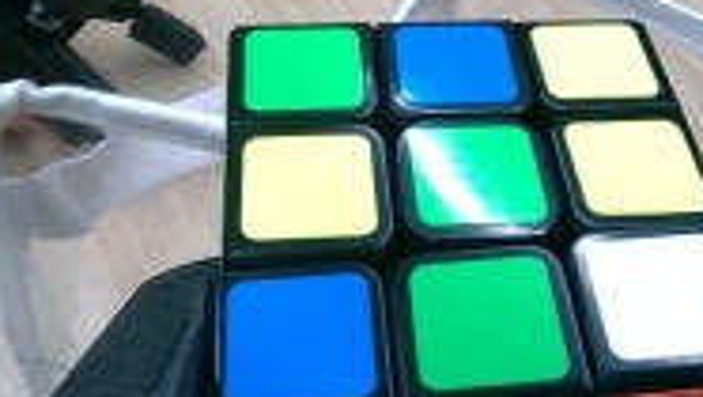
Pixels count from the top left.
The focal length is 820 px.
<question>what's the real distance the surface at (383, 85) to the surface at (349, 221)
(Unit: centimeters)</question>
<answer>about 2.2 centimeters</answer>
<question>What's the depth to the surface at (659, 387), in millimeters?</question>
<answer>about 78 millimeters</answer>
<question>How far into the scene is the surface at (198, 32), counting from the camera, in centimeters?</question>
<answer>about 50.6 centimeters</answer>
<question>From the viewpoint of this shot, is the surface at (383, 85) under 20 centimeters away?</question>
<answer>yes</answer>
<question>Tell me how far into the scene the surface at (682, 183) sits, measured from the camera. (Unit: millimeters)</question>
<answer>about 92 millimeters</answer>
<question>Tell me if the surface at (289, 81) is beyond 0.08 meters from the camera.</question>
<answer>yes</answer>
